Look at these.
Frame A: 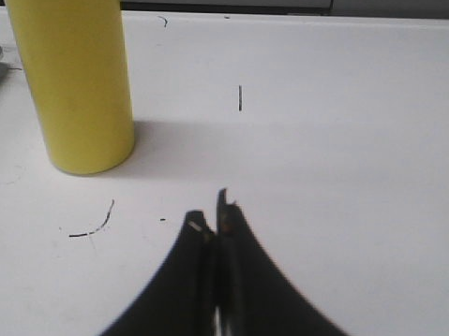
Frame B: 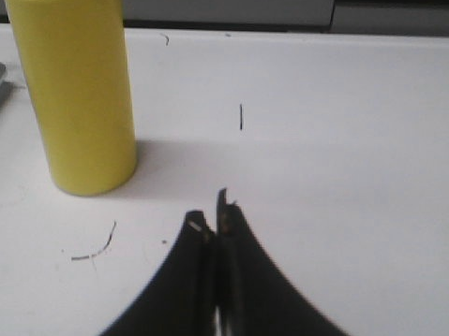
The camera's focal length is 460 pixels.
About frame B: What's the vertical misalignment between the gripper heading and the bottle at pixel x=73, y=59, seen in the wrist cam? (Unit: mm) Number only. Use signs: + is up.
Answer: 11
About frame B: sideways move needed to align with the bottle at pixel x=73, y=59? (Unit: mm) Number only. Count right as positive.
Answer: -79
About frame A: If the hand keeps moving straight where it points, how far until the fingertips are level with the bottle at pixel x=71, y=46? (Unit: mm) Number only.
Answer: 157
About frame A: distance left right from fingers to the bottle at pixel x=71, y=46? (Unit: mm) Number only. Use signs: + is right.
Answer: -79
